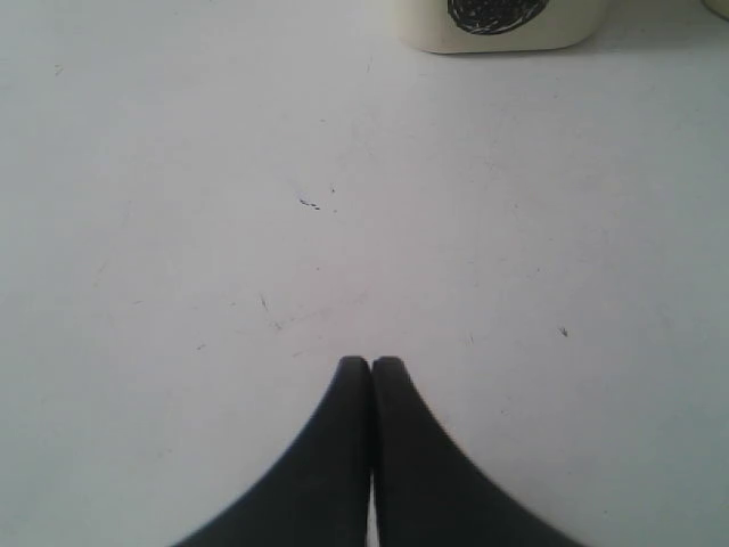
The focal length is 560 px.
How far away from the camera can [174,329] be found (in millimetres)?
260

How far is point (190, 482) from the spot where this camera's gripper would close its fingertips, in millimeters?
126

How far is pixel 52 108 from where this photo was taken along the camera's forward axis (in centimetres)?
39.9

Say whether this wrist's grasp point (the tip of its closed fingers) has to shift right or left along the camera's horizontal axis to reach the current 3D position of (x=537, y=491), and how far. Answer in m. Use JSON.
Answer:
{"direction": "right", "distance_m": 0.060}

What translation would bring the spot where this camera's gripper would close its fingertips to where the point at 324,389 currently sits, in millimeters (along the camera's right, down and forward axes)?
(-18, 27, 114)

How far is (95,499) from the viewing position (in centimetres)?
21.0

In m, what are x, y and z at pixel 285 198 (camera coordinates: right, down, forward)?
(-0.044, -0.028, 0.318)

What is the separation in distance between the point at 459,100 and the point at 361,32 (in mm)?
122

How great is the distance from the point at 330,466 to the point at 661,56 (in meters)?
0.42

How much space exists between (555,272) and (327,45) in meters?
0.27

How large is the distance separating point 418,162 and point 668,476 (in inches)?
7.91

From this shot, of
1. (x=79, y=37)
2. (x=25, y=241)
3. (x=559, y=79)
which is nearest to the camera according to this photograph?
(x=25, y=241)

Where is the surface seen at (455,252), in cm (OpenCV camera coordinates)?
(4.7, 0.2, 28.2)

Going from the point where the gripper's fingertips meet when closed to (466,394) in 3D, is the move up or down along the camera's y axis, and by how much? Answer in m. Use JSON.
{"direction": "down", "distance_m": 0.028}

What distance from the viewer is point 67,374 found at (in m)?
0.25

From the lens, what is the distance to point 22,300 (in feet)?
0.91

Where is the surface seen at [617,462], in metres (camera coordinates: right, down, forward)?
(0.093, 0.078, 0.207)

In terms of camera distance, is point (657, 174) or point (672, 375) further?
point (657, 174)

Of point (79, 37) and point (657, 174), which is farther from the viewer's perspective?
point (79, 37)

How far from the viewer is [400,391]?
9.8 cm

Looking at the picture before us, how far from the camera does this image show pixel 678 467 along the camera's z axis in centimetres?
20.5

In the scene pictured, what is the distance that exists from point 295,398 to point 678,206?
0.718ft

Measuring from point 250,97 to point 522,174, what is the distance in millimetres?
196

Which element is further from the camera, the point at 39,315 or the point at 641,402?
the point at 39,315

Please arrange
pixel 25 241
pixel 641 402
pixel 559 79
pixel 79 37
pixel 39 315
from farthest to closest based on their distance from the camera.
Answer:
pixel 79 37 → pixel 559 79 → pixel 25 241 → pixel 39 315 → pixel 641 402

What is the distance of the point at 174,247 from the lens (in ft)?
0.97

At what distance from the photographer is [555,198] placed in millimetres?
305
